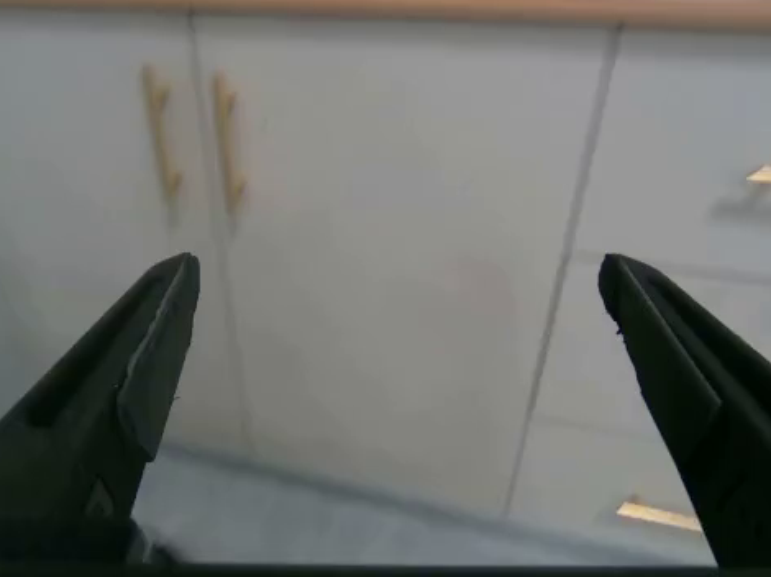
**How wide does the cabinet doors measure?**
409mm.

